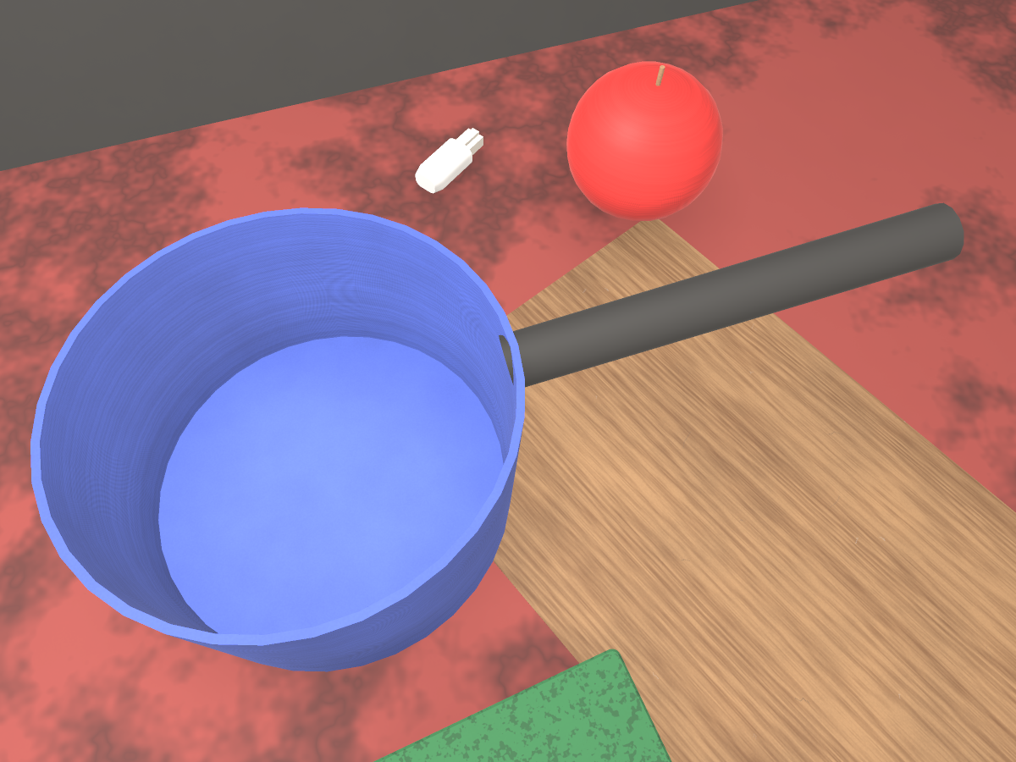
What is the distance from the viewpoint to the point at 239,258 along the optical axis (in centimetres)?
30.1

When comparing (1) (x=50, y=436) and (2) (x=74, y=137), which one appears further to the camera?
(2) (x=74, y=137)

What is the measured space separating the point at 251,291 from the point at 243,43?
1.439ft

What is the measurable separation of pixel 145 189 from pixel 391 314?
0.191 metres

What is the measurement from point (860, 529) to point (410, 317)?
23.4 centimetres

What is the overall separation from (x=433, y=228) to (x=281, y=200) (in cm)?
9.2

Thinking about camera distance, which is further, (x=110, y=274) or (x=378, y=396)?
(x=110, y=274)

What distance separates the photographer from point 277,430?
341mm

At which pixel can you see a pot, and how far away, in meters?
(343,420), 0.345 meters

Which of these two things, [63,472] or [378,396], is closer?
[63,472]

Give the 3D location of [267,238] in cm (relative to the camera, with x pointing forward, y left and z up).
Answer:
(29.7, 10.1, 6.0)

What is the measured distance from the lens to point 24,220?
0.404 m

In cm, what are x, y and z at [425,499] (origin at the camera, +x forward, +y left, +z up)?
(32.7, 3.8, -5.5)

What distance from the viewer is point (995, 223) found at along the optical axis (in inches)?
16.56

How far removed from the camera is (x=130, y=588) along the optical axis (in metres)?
0.245

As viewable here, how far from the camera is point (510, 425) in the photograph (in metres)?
0.290

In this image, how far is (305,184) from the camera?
42.2 cm

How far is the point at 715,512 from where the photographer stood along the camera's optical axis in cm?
33.1
